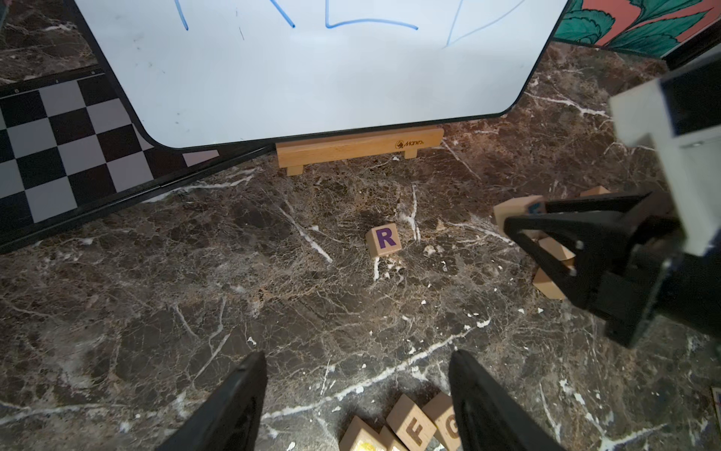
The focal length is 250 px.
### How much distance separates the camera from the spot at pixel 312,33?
roughly 20.6 cm

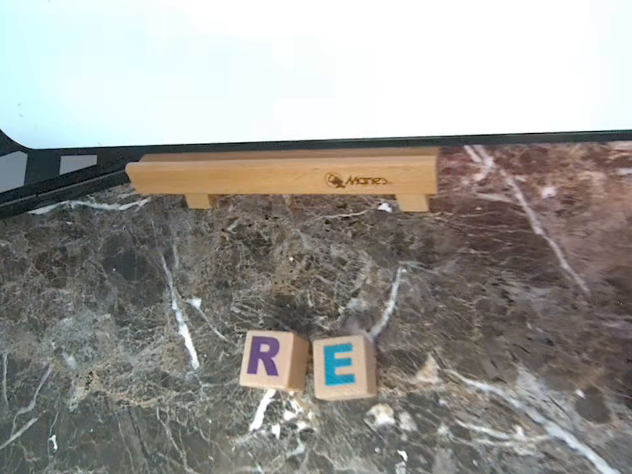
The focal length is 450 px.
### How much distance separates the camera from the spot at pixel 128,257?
roughly 34.3 cm

